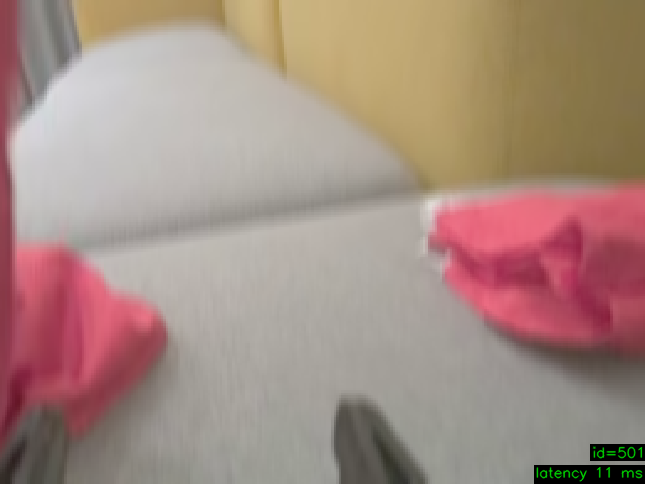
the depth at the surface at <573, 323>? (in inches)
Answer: 11.3 inches, roughly.
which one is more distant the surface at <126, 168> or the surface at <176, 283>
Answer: the surface at <126, 168>
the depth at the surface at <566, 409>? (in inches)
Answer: I'd estimate 10.3 inches.
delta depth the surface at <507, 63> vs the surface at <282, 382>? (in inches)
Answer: 14.4 inches behind.
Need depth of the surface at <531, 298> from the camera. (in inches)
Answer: Depth: 12.1 inches.
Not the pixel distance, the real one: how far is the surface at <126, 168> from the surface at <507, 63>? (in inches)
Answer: Around 14.9 inches.
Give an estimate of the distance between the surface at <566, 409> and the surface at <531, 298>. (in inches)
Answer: My estimate is 2.3 inches.
